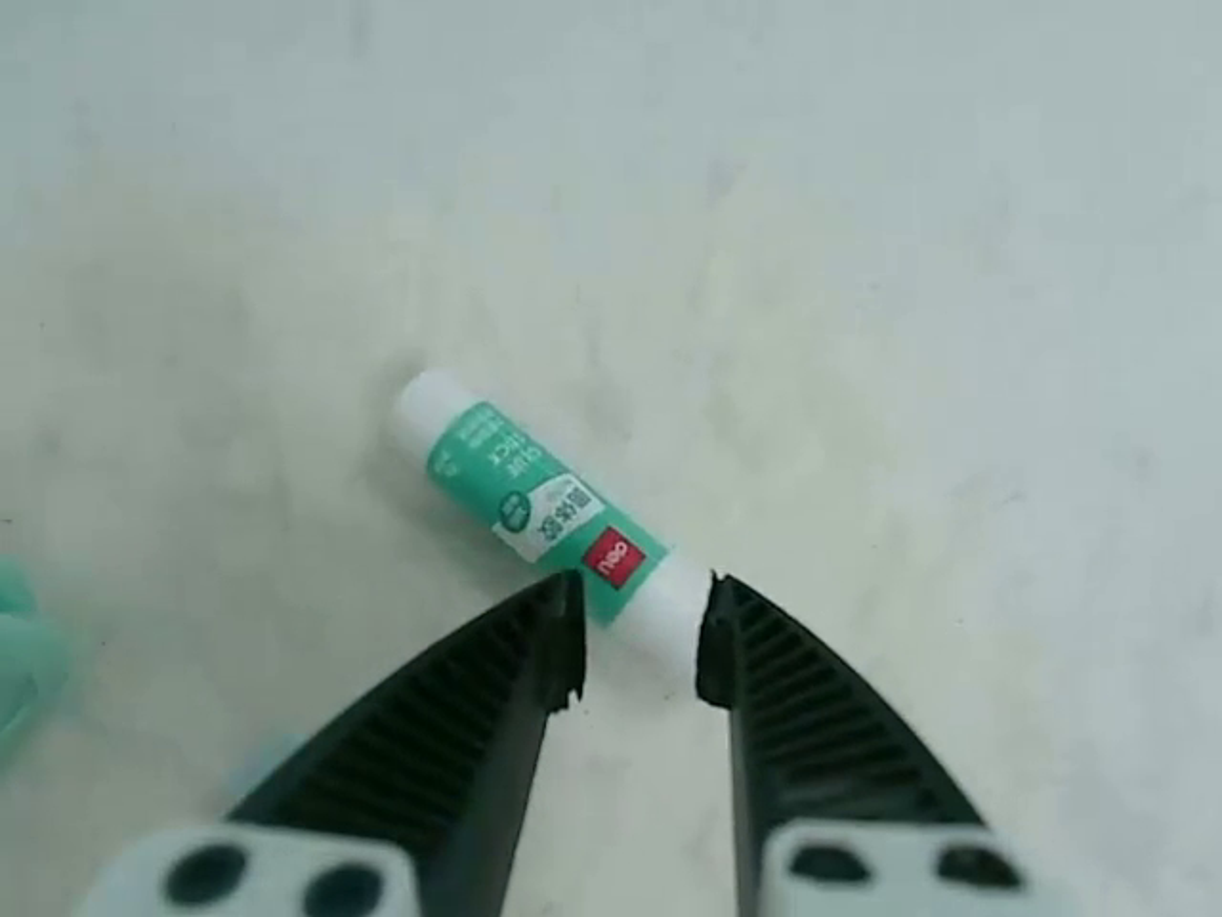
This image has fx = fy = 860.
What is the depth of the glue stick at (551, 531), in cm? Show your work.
True size ≈ 1.9 cm
Endpoints: (529, 561), (589, 482)
Size in the image = √((589 − 529)² + (561 − 482)²) = 99 px
Distance = focal length × true size ÷ size in the image = 860 × 1.9 ÷ 99 = 16.5 cm
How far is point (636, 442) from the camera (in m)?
0.192
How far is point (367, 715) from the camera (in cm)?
9.9
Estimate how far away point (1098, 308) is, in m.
0.208
